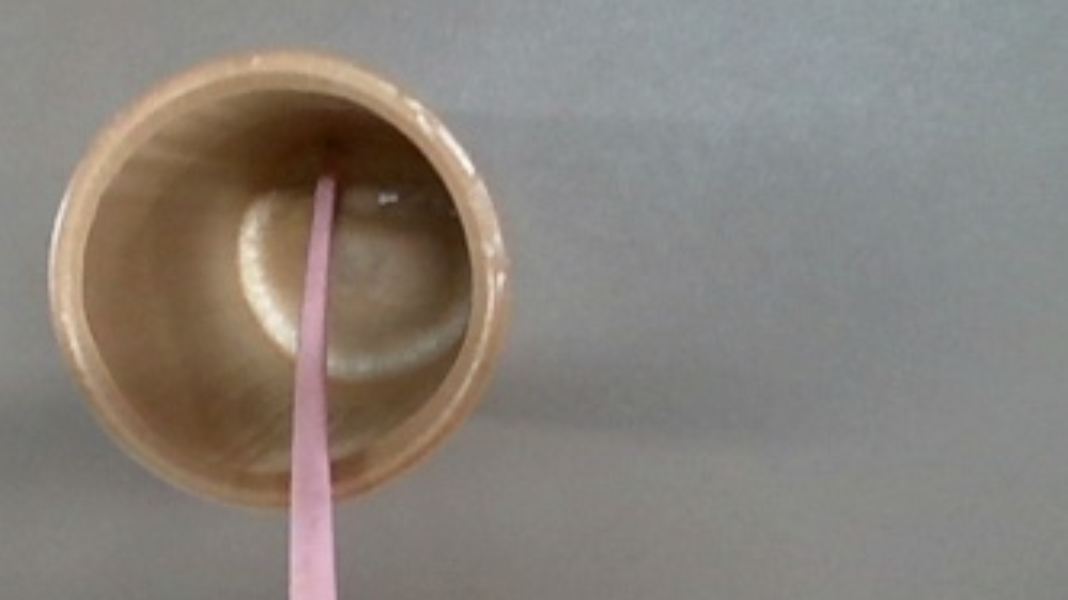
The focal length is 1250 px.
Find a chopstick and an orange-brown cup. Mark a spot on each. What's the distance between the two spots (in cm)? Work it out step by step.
Chopstick: pixel (319, 598), depth ≈ 19.7 cm
Orange-brown cup: pixel (190, 479), depth ≈ 23.4 cm
Gap across the image ≈ 3.1 cm
Depth gap = 23.4 − 19.7 = 3.7 cm
Straight-line distance = √(gap across the image² + depth gap²) = √(3.1² + 3.7²) = 4.8 cm
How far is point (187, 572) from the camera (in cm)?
35.6
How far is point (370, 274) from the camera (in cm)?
32.8
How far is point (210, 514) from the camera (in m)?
0.35
